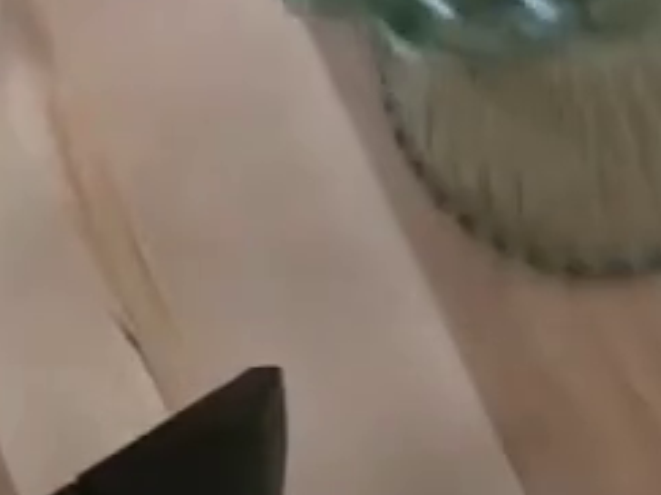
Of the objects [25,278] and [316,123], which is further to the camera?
[25,278]

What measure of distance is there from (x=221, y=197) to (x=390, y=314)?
0.04 metres

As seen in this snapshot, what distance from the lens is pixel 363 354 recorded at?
0.15 metres

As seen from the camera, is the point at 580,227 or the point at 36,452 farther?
the point at 36,452

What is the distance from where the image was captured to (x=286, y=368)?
154 mm

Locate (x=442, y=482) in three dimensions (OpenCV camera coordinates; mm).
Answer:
(19, 39, 144)

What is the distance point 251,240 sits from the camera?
15.5 cm

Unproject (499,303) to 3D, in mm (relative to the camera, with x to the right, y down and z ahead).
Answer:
(27, 9, 139)

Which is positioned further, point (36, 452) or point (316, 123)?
point (36, 452)

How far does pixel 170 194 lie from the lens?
161mm

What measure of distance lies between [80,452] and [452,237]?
0.266 feet

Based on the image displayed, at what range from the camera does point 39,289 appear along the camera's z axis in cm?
17.1

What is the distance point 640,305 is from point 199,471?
3.18 inches

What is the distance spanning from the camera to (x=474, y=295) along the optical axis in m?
0.14

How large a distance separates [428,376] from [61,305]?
2.79 inches

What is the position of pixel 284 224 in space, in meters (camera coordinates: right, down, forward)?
(-0.007, -0.004, 0.153)

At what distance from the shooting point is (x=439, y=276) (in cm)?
14.3

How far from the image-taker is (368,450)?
0.486 feet

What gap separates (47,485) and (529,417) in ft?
0.30

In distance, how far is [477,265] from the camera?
14.1 centimetres

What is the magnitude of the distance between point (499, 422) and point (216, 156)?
0.07m
